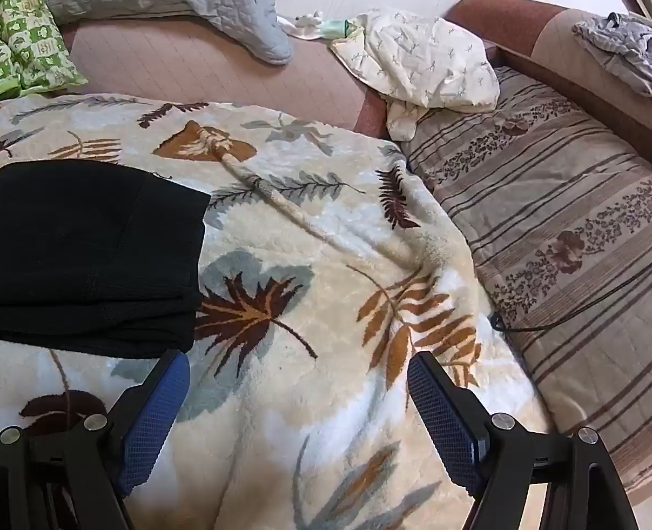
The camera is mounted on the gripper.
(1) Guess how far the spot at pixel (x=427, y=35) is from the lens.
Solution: The z-distance from the camera to the spot at pixel (x=427, y=35) is 21.4 inches.
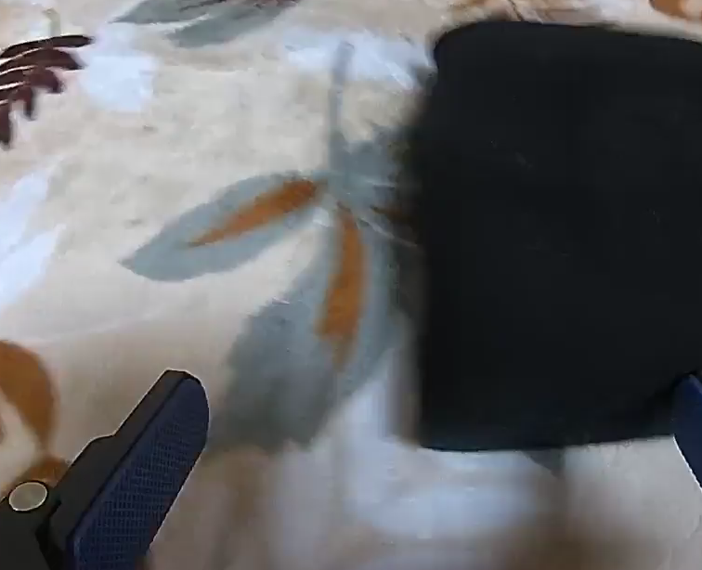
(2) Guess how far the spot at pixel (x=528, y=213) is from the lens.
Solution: The z-distance from the camera to the spot at pixel (x=528, y=213) is 5.7 inches.
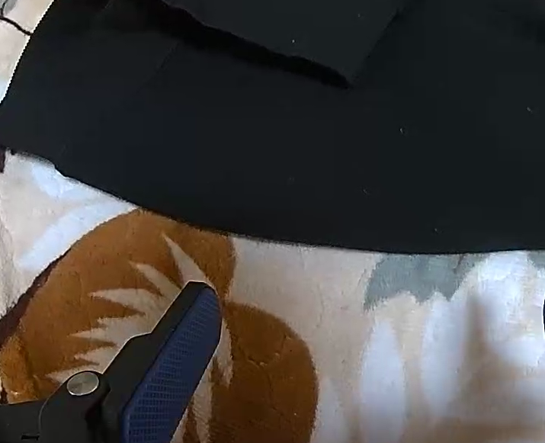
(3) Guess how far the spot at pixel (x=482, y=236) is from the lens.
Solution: The z-distance from the camera to the spot at pixel (x=482, y=236) is 5.9 inches.
